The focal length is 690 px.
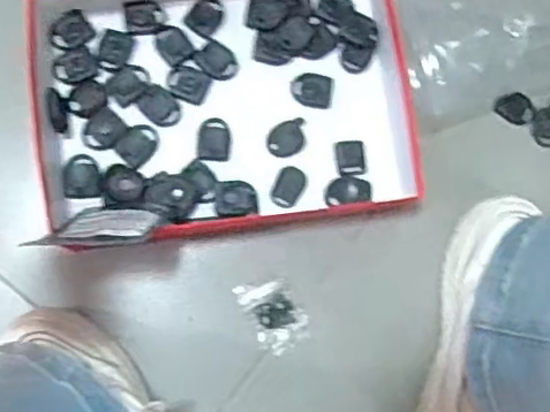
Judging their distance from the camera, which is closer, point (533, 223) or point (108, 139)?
point (533, 223)

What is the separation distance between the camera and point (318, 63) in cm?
65.2

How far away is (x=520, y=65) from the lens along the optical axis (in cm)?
63.9

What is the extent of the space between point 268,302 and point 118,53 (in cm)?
26.8

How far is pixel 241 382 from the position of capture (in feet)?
2.016

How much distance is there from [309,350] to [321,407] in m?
0.051

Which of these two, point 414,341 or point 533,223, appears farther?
point 414,341

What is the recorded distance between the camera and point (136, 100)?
63.1 cm

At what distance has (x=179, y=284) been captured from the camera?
2.035ft

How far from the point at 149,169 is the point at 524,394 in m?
0.360

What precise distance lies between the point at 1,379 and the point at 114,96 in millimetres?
277

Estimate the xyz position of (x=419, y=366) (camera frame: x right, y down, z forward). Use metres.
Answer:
(0.130, 0.145, 0.623)

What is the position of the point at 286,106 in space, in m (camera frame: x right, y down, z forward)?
(0.011, -0.094, 0.644)

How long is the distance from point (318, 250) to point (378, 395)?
0.459ft

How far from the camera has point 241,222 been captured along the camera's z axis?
62.5cm

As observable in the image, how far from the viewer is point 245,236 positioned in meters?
0.628

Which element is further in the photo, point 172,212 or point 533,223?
point 172,212

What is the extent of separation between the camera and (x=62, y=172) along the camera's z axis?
617 millimetres

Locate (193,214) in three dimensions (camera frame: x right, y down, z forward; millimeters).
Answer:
(-73, 8, 618)

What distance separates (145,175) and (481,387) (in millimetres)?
333

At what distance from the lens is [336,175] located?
0.643m
